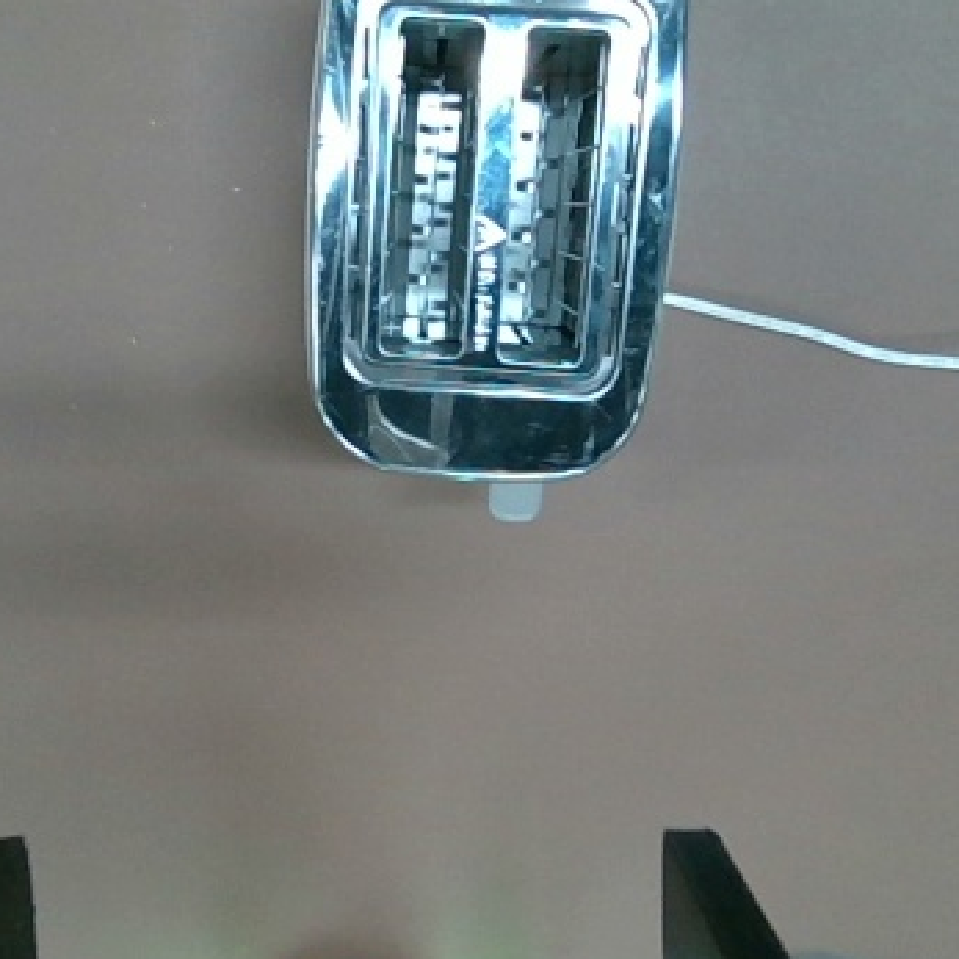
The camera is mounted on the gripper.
Prompt: Along the hand's own axes, what displacement gets it to the toaster near (493, 252)?
Response: 4.6 centimetres to the right, 11.5 centimetres up and 30.9 centimetres forward to reach the toaster near (493, 252).

